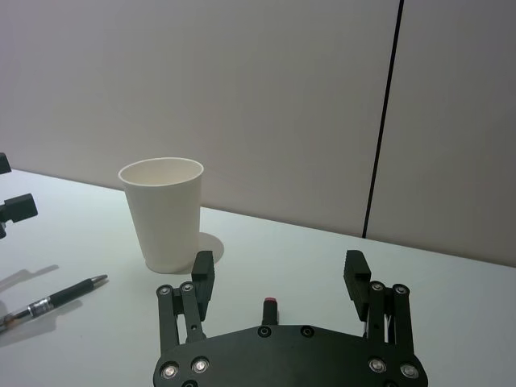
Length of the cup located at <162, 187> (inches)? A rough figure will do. 5 in
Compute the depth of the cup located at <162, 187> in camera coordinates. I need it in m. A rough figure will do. 0.30 m
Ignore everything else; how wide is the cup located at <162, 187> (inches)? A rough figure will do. 3 in
